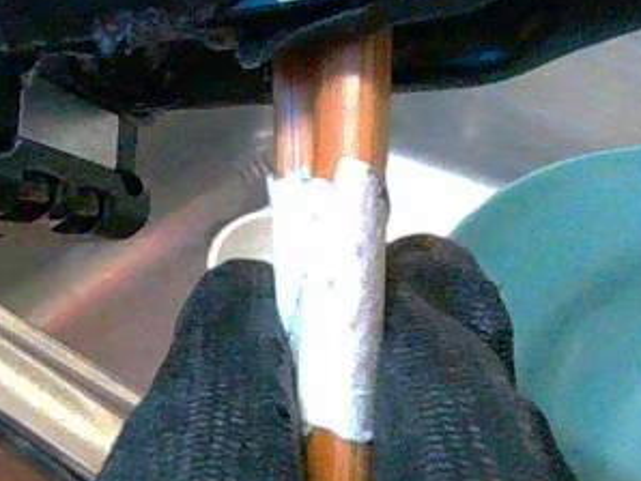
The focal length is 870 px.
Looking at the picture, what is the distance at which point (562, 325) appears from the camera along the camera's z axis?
0.670 feet

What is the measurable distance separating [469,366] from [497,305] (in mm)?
18

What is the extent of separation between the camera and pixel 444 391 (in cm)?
6.9

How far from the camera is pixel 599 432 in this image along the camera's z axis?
19.4 cm

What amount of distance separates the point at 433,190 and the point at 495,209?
349 millimetres

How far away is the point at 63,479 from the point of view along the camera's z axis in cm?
19.1

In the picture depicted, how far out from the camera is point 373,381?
0.07m

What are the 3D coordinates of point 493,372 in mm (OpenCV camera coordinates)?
(14, 11, 74)

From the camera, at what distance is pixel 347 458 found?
72 mm

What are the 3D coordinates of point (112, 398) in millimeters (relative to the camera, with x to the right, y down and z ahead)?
(-52, 39, 211)

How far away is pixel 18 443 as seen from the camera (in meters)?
0.20

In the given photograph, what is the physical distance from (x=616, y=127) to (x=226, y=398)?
0.46m

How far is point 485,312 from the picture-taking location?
87 mm

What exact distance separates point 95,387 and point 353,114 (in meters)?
0.16

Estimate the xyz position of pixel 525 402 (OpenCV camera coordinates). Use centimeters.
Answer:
(1.6, 1.3, 7.2)

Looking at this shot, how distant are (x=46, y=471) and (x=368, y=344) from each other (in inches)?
5.56

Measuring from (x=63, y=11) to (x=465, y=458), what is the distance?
50 millimetres

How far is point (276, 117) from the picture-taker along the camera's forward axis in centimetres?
8.1
